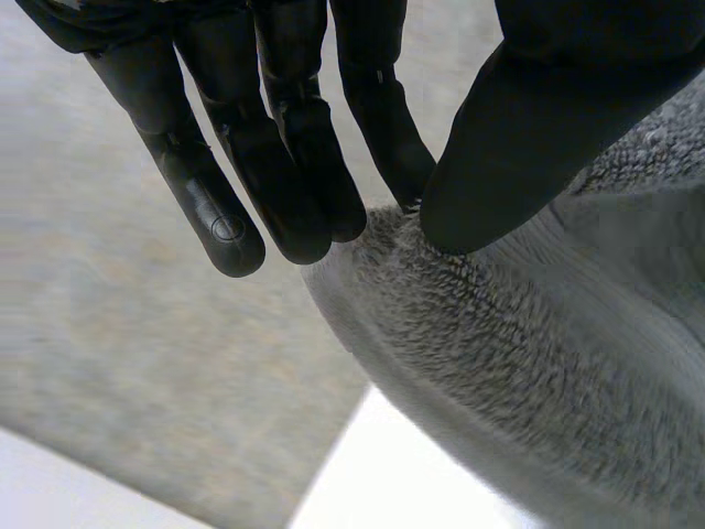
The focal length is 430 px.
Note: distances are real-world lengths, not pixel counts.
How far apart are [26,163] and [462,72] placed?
0.712 metres

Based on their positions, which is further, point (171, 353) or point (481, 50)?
point (481, 50)

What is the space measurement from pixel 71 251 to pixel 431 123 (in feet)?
2.007

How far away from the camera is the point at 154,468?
65.2cm

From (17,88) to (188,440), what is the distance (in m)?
0.564

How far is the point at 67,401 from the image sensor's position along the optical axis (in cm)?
62.0

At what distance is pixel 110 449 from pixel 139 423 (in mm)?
52

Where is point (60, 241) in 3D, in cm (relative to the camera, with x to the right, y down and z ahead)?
(-42.1, -3.8, 61.5)

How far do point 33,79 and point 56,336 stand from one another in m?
0.365

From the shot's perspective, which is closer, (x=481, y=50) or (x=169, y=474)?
(x=169, y=474)

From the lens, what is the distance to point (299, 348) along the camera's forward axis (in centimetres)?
70.9

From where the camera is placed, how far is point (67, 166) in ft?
2.025

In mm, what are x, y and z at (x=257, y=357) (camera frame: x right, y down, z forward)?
(-154, 143, 691)

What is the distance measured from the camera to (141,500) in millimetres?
623

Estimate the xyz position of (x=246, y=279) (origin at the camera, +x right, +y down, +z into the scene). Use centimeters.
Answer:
(-17.0, 1.8, 68.5)

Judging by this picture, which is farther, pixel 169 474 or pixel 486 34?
pixel 486 34

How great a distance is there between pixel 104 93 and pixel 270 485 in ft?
2.153

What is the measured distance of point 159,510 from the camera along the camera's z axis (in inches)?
24.64

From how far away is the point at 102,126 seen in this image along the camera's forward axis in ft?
2.063

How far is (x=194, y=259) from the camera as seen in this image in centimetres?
66.4

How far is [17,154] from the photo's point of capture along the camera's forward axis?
600mm
